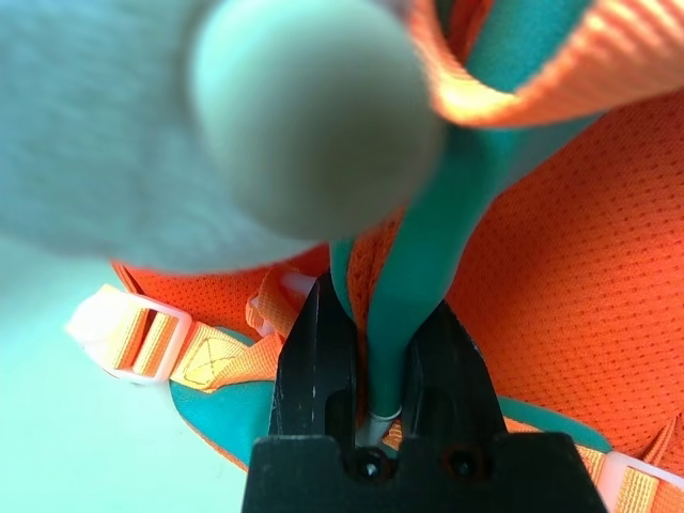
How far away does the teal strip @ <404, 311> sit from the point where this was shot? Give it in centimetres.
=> 8.6 cm
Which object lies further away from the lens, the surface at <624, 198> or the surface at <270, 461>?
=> the surface at <624, 198>
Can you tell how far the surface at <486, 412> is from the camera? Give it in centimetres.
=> 7.7 cm
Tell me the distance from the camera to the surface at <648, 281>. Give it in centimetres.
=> 10.9 cm
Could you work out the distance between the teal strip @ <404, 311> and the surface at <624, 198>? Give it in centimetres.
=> 6.6 cm
